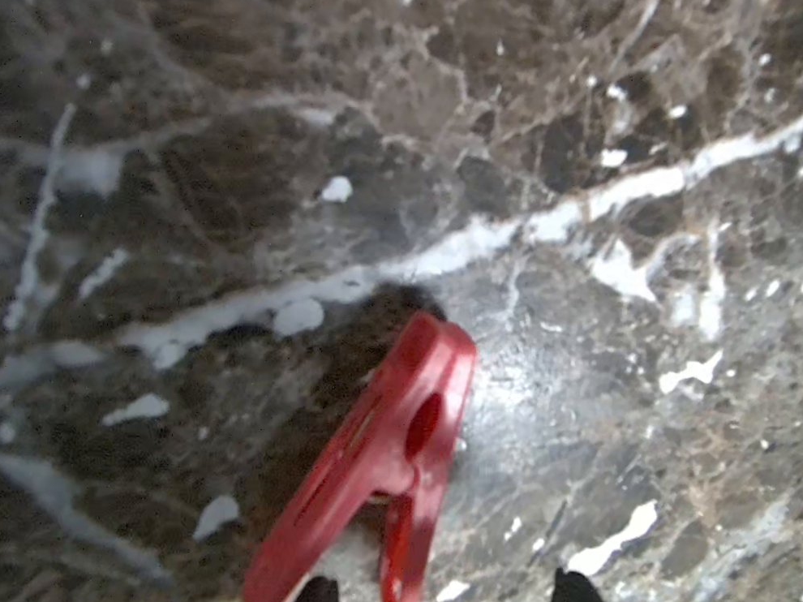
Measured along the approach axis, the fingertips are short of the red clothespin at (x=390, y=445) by 0.007 m.
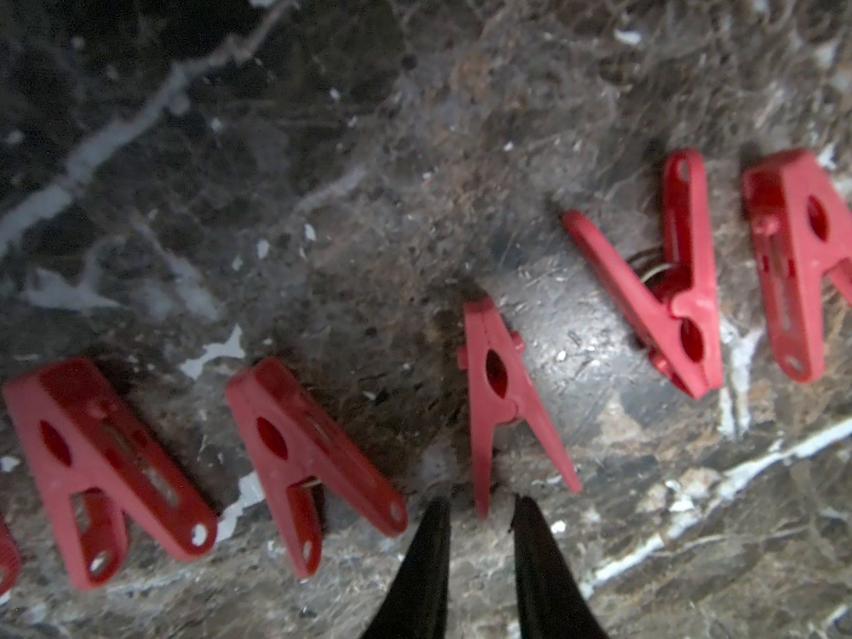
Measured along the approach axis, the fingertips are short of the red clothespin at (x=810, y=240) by 0.020 m.
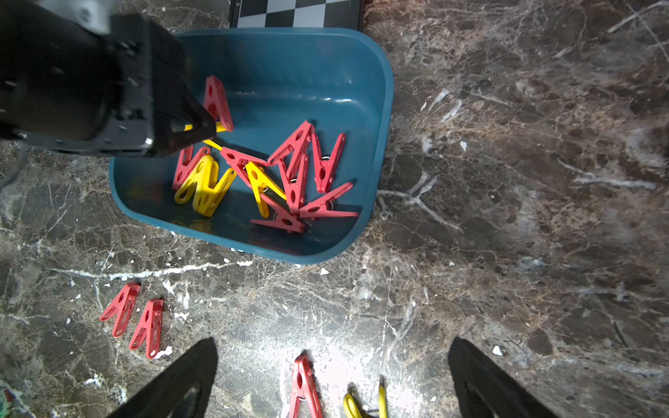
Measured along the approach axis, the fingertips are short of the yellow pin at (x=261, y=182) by 0.161 m.
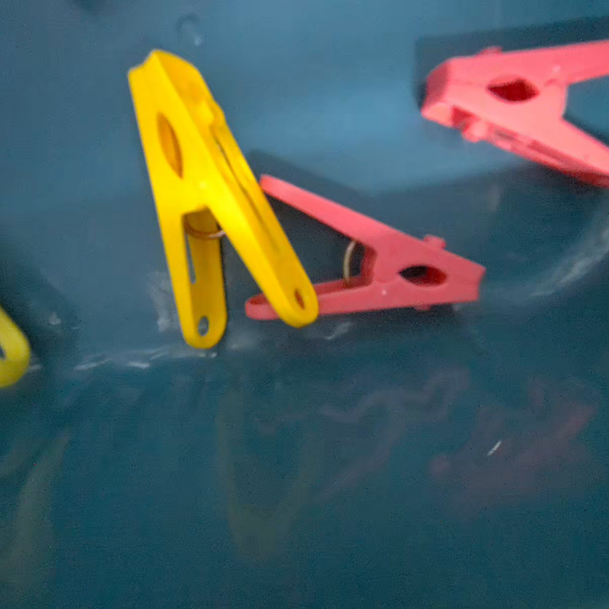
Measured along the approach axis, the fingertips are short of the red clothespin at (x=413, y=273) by 0.015 m.
